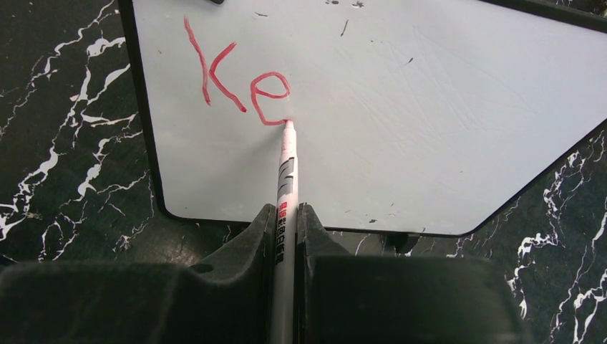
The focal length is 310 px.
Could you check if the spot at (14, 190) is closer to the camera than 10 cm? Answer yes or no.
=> no
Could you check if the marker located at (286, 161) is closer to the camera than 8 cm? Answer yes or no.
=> no
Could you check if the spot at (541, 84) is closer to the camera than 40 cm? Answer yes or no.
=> yes
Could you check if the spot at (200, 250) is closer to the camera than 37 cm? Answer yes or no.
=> yes
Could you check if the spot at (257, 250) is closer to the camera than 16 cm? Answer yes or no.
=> yes
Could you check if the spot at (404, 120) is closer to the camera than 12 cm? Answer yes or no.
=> no
